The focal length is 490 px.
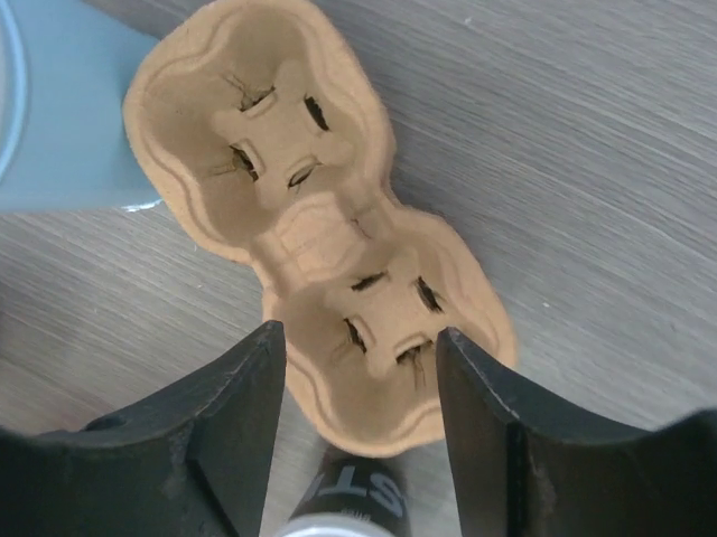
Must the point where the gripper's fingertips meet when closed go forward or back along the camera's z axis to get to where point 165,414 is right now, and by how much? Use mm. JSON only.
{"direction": "back", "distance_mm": 71}

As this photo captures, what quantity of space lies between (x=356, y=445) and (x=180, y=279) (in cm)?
16.1

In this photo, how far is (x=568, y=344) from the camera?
28.7 centimetres

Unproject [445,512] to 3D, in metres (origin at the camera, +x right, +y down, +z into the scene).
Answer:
(0.058, 0.163, 0.317)

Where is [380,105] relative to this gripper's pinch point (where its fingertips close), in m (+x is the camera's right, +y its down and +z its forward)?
(0.009, -0.089, 0.055)

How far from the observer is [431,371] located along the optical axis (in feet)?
0.788

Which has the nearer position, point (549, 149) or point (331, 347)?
point (331, 347)

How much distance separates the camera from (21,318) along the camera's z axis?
336mm

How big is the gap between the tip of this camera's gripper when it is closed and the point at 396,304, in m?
0.111

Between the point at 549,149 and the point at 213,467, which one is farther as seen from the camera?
the point at 549,149

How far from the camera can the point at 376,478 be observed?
0.287 m

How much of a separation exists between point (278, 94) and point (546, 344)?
0.684 ft

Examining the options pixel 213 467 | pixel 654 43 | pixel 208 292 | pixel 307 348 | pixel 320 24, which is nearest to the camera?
pixel 213 467

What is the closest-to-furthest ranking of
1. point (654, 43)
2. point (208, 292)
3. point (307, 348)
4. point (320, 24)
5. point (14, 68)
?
1. point (14, 68)
2. point (320, 24)
3. point (307, 348)
4. point (654, 43)
5. point (208, 292)

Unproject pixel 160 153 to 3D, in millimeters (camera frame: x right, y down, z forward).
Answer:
(-89, -52, 221)

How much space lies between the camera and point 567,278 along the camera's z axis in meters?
0.281

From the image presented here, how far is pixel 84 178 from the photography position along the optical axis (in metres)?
0.216

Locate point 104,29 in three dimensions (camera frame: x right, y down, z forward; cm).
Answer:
(-11.2, -10.6, 21.6)

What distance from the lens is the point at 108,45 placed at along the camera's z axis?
0.214 m

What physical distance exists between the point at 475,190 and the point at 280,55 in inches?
5.09

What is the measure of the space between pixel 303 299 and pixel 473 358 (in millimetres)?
136

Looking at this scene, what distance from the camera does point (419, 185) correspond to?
28.5 cm

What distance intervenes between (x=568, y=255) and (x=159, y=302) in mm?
258

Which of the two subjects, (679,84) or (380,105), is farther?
(679,84)

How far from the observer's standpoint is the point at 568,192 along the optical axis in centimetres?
27.4

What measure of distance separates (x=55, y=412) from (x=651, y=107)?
43.0 cm

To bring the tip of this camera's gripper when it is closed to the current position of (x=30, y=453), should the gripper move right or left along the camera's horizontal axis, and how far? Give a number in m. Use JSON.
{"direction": "left", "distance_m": 0.028}
